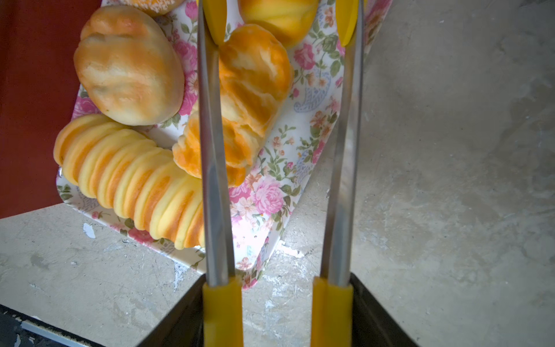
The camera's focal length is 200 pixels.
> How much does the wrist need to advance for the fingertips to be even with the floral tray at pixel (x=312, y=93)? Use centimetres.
12.1 centimetres
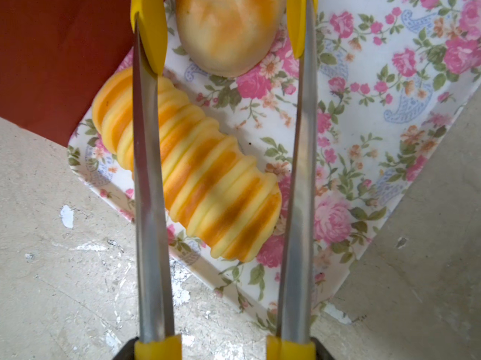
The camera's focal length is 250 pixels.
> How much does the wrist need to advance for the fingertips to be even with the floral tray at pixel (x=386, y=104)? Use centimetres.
13.5 centimetres
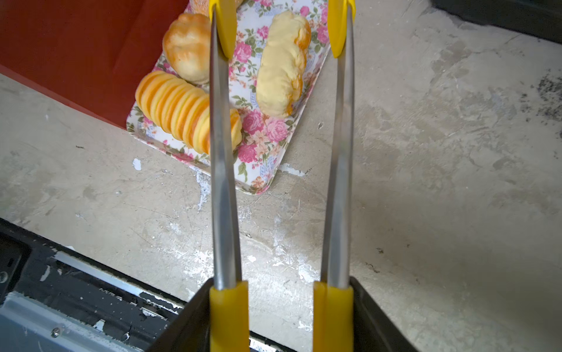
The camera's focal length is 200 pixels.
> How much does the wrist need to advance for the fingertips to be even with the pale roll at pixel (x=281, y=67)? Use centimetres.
17.7 centimetres
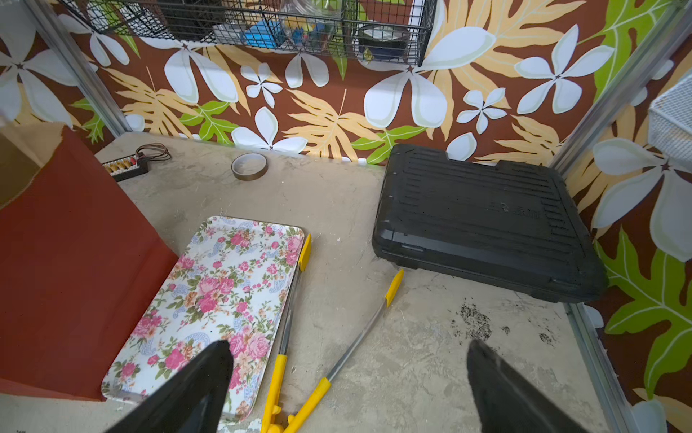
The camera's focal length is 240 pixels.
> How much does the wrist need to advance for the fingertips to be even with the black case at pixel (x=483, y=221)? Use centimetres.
32.1 centimetres
